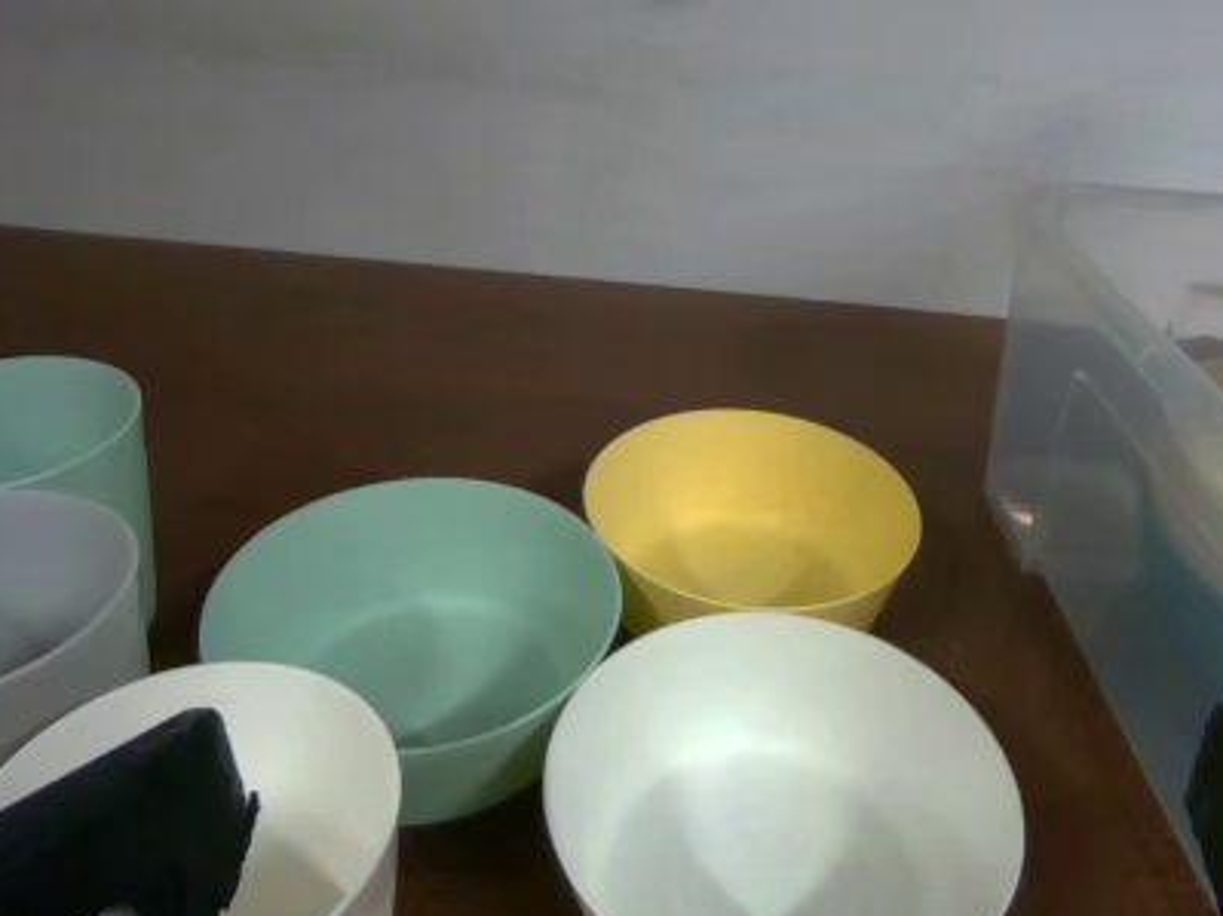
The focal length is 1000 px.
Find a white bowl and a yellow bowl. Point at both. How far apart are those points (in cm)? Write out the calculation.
White bowl: pixel (783, 813), depth ≈ 28.7 cm
Yellow bowl: pixel (749, 513), depth ≈ 40.9 cm
Difference across the image ≈ 7.4 cm
Depth difference = 40.9 − 28.7 = 12.2 cm
Distance = √(difference across the image² + depth difference²) = √(7.4² + 12.2²) = 14.3 cm
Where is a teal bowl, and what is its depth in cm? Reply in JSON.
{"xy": [424, 586], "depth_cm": 34.7}
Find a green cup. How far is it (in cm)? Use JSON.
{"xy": [1, 424], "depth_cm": 30.9}
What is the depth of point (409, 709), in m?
0.313
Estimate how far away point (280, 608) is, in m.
0.311
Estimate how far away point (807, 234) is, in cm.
60.8
